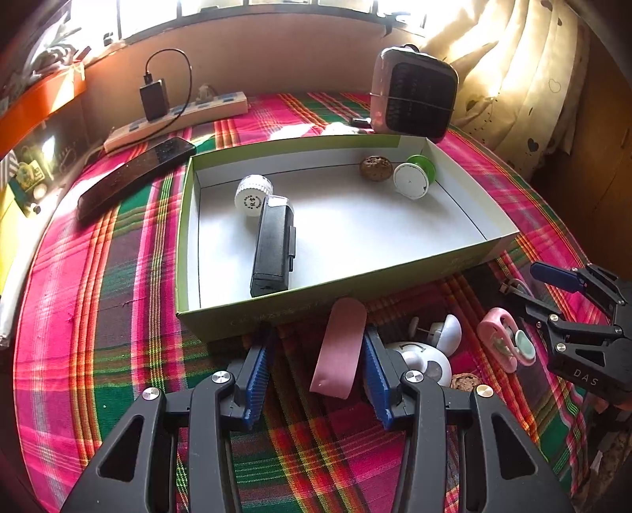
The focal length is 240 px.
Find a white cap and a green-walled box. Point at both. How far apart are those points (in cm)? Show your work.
White cap: at (253, 193), depth: about 15.9 cm
Green-walled box: at (190, 221), depth: about 14.5 cm
Gap across the image: about 4.5 cm
Depth gap = 15.9 - 14.5 = 1.4 cm
Distance = sqrt(gap across the image^2 + depth gap^2) = sqrt(4.5^2 + 1.4^2) = 4.7 cm
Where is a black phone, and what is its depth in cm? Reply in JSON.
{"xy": [134, 176], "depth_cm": 19.6}
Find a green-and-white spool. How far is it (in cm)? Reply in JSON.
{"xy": [413, 178], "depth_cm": 19.0}
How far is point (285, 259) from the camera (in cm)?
12.6
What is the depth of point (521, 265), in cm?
17.4
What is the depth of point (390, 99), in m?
0.23
